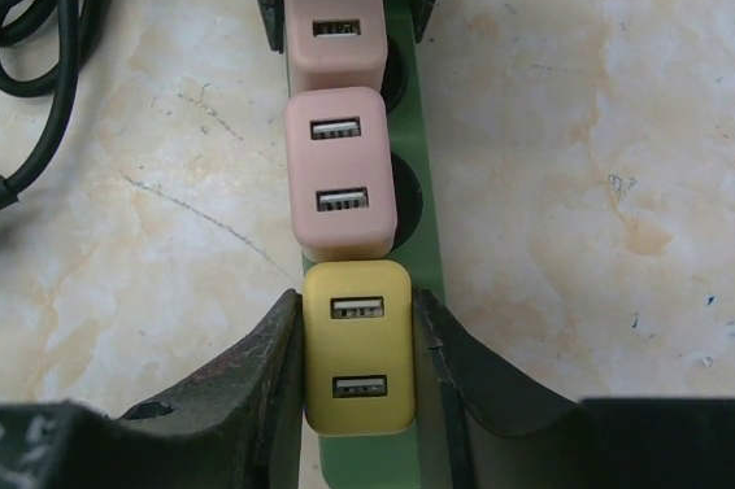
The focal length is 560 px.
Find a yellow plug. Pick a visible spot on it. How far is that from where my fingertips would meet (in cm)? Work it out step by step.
Where the fingertips would meet: pixel (366, 303), depth ≈ 14.9 cm
Yellow plug: pixel (356, 345), depth ≈ 12.8 cm
Ahead = object depth - fingertip depth = 12.8 - 14.9 = -2.1 cm
Right of the fingertips ≈ -0.2 cm
Down from the fingertips ≈ 0.7 cm
Total distance = √(ahead² + right² + down²) = √((-2.1)² + (-0.2)² + 0.7²) = 2.2 cm
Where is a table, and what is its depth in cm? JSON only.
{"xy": [674, 171], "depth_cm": 23.7}
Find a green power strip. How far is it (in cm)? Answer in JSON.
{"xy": [414, 118], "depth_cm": 18.9}
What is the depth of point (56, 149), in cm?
21.2
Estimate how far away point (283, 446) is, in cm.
9.3
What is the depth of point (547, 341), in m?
0.231
